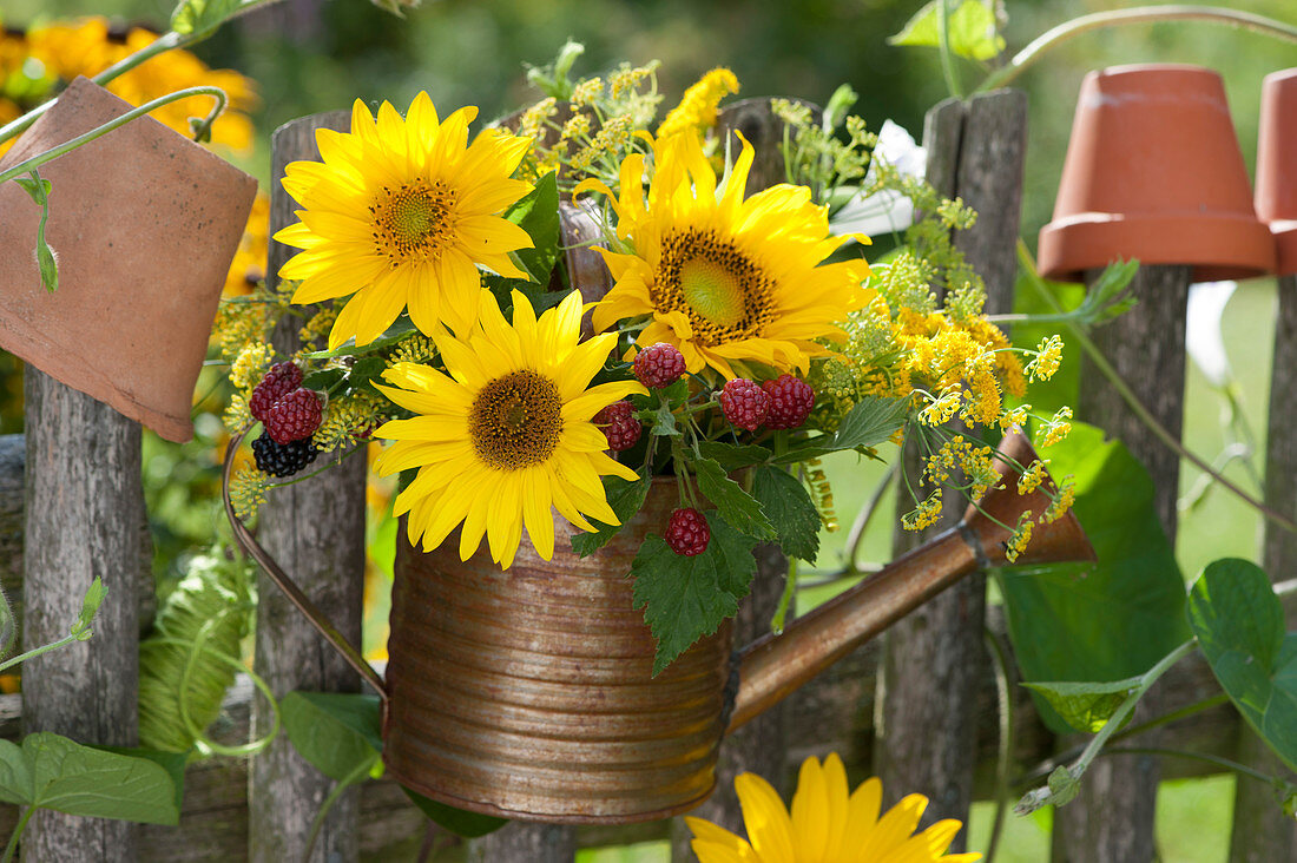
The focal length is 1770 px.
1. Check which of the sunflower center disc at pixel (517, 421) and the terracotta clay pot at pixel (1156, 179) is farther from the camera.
the terracotta clay pot
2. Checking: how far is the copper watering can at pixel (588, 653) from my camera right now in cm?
roughly 69.7 cm
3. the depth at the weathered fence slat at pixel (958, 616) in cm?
roughly 92.5 cm
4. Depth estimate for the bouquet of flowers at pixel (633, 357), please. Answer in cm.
roughly 67.2 cm
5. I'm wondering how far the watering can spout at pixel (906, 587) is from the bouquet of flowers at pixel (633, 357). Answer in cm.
roughly 18.3 cm
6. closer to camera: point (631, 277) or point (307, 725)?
point (631, 277)
